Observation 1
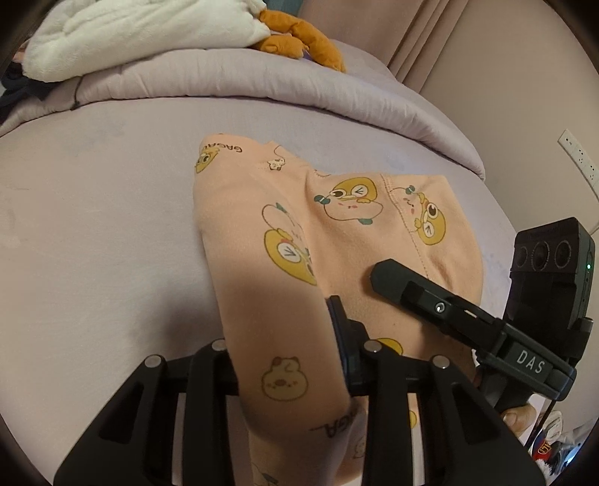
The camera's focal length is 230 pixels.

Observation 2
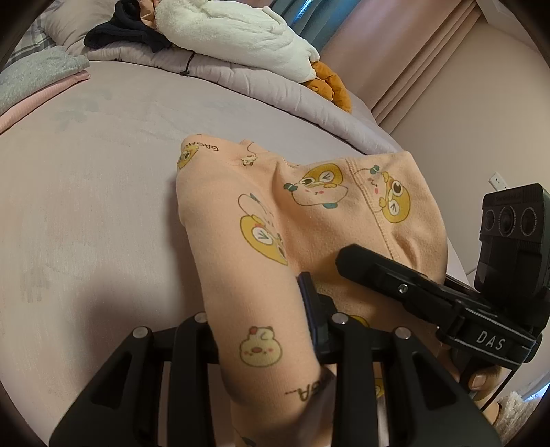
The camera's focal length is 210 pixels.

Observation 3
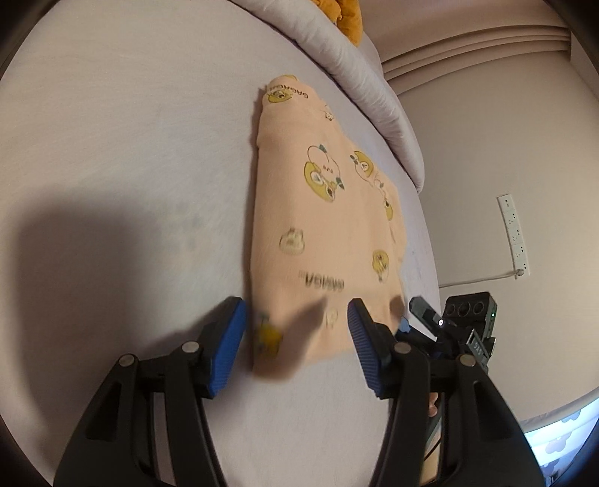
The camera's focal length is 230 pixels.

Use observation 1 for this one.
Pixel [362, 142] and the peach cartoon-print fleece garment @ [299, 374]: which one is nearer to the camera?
the peach cartoon-print fleece garment @ [299, 374]
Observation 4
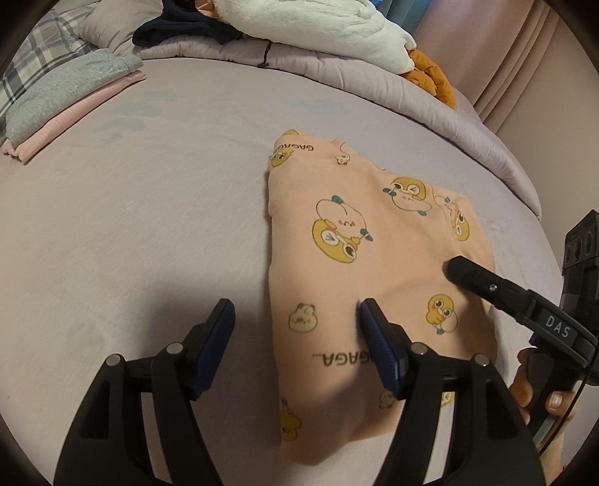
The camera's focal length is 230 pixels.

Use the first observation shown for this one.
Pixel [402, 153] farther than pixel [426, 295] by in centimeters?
25.0 cm
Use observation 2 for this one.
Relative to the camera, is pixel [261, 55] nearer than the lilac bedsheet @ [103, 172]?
no
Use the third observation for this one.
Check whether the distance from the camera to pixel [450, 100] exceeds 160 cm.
no
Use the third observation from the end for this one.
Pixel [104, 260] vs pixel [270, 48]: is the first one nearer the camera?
yes
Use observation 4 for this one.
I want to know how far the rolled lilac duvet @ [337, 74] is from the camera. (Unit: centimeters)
35.3 cm
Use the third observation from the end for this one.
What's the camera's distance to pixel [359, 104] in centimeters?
99.2 cm
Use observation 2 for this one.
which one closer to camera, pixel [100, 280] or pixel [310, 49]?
pixel [100, 280]
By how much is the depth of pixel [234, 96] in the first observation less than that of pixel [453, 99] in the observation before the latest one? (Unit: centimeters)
52.6 cm
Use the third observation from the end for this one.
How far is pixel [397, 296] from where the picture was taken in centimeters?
9.6 cm
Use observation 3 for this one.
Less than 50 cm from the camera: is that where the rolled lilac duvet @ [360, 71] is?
yes
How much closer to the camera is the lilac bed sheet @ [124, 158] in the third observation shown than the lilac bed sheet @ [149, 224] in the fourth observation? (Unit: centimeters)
4.5 cm
